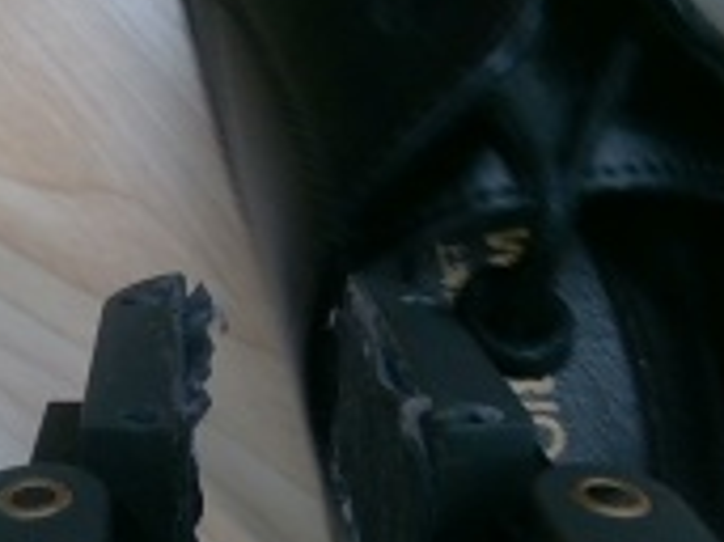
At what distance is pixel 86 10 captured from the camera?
204mm

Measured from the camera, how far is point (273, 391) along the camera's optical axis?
21.0 centimetres

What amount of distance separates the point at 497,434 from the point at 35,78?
0.164 metres

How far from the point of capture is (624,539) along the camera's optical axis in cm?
7.1

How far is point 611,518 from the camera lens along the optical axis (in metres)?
0.073

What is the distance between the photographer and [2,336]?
0.668ft

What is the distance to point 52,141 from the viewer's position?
8.03 inches

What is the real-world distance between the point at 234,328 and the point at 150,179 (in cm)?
3.9

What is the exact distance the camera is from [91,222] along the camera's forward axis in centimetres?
20.5

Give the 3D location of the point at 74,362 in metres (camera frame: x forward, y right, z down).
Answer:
(0.206, -0.067, 0.021)

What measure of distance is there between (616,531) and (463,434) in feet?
0.042

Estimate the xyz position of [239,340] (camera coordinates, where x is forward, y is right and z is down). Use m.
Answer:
(0.210, -0.029, 0.016)

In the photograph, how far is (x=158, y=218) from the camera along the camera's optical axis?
207 millimetres

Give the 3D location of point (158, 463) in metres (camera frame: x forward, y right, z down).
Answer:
(0.077, -0.017, 0.017)

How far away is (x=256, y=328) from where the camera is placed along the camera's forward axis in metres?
0.210
